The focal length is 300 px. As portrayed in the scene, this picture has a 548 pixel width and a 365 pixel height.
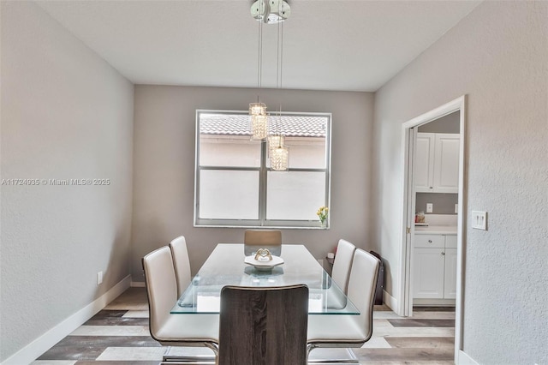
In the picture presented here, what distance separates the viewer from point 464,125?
2.22 m

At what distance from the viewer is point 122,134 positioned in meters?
3.64

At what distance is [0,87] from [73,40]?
0.97m

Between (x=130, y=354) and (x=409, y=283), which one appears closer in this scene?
(x=130, y=354)

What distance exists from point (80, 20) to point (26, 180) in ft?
4.39

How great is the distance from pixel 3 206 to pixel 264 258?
1.79m

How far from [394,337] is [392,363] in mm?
461

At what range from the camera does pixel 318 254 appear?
3994 millimetres

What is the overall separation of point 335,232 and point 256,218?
3.56 ft

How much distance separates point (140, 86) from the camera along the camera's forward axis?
155 inches

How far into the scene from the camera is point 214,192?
13.3 feet

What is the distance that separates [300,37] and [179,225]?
2728mm

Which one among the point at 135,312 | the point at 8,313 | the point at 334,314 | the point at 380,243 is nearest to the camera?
the point at 334,314

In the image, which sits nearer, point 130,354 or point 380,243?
point 130,354

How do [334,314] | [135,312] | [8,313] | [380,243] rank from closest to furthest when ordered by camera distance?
1. [334,314]
2. [8,313]
3. [135,312]
4. [380,243]

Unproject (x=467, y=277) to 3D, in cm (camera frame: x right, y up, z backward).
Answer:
(141, -69, -217)

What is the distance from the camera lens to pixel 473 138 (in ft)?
7.02

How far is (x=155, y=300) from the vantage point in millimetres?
1798

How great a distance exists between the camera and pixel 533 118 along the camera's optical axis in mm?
1659

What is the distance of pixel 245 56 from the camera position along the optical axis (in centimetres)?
297

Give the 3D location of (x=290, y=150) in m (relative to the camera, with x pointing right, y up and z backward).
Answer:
(0.23, 0.44, -4.11)

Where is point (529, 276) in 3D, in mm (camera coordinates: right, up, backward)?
(1417, -520, -1646)

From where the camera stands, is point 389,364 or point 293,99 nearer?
point 389,364
